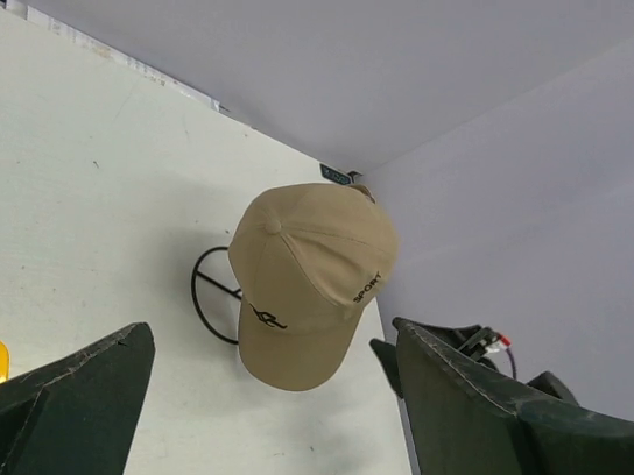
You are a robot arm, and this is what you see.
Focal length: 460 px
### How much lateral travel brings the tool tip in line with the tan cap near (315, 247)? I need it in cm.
Estimate: 3.0cm to the right.

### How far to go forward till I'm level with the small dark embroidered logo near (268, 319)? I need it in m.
I'd say 0.217m.

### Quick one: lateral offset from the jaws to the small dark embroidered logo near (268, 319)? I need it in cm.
2.0cm to the left, more or less.

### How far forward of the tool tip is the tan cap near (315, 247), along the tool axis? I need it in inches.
Estimated 9.7in.

